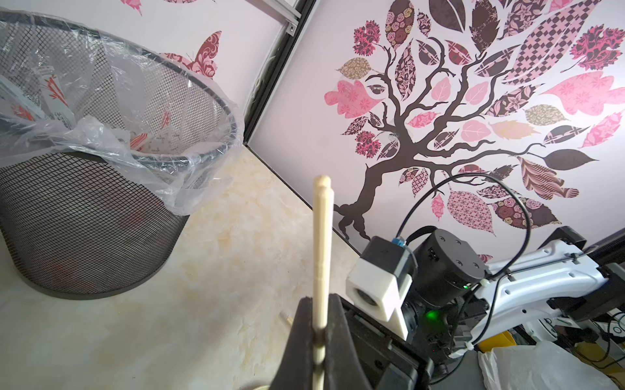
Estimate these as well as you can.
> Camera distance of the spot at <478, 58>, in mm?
558 millimeters, roughly.
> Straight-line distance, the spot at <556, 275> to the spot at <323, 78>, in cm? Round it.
Approximately 69 centimeters.
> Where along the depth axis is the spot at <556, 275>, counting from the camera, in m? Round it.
Approximately 0.29 meters.
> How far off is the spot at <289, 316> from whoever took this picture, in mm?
Estimated at 456 millimeters.
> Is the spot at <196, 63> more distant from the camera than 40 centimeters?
Yes
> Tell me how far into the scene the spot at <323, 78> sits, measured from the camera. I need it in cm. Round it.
I'd estimate 72 centimeters.
